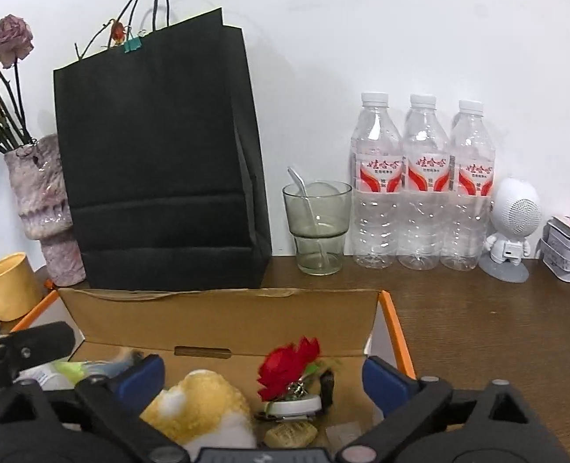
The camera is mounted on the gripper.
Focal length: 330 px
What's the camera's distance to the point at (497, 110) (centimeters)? about 37 centimeters
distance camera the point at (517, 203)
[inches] about 14 inches
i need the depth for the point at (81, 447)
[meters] about 0.04 meters
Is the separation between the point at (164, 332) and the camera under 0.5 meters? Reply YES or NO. YES
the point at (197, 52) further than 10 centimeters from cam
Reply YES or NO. YES
